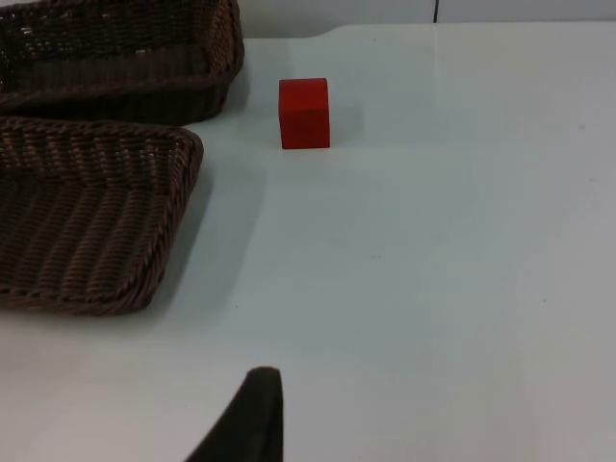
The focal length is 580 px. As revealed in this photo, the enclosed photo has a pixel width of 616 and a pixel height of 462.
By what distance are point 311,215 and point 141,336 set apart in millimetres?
182

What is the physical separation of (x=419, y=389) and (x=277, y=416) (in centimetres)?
33.9

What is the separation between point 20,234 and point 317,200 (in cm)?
26.3

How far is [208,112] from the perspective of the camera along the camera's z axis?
0.62 meters

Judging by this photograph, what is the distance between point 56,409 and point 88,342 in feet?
0.18

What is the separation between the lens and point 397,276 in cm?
48.4

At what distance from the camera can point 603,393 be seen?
41.0 centimetres

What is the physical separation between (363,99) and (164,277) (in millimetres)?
297

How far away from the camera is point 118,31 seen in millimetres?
684

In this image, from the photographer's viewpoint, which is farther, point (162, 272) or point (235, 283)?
point (235, 283)

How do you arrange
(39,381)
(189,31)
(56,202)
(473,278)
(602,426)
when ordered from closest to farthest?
(602,426) → (39,381) → (473,278) → (56,202) → (189,31)

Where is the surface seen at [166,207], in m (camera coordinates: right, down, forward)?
(-0.112, -0.032, 0.466)

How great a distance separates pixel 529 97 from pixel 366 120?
0.17 meters

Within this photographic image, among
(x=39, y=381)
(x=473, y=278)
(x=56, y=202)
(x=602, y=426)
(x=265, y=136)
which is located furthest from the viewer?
(x=265, y=136)

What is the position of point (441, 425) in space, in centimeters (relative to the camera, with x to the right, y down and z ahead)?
(9.1, 12.2, 40.1)

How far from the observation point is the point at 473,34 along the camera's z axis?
0.71 meters

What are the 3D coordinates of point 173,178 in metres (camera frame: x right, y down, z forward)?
(-0.113, -0.059, 0.500)

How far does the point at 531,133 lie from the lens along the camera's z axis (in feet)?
1.93

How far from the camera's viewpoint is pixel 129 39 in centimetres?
69.0

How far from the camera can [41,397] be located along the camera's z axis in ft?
1.42

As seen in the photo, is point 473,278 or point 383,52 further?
point 383,52

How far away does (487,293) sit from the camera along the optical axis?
1.538 feet

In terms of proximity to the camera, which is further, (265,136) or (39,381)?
(265,136)
